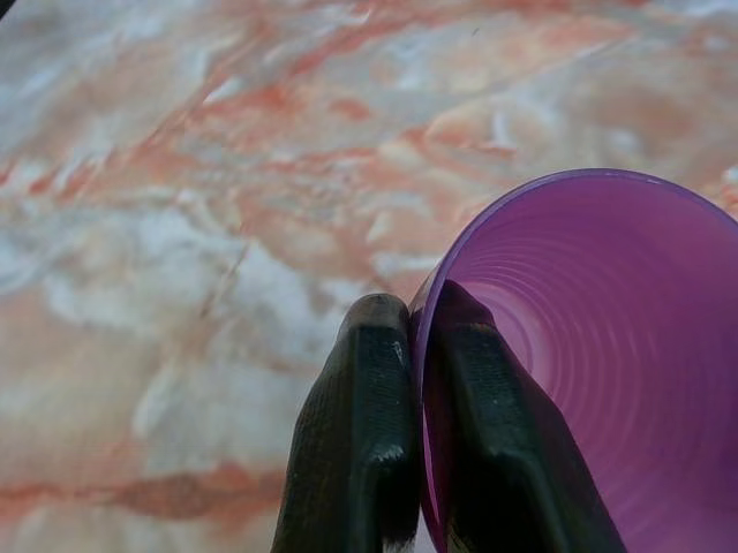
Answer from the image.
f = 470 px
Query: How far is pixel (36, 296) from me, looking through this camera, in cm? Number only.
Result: 21.1
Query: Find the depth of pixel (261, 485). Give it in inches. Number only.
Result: 6.7
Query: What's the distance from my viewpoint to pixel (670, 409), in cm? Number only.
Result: 11.5
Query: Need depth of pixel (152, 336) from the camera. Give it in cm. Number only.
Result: 20.1
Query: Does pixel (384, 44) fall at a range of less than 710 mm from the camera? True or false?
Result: True
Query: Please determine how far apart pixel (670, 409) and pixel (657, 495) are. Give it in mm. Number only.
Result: 21
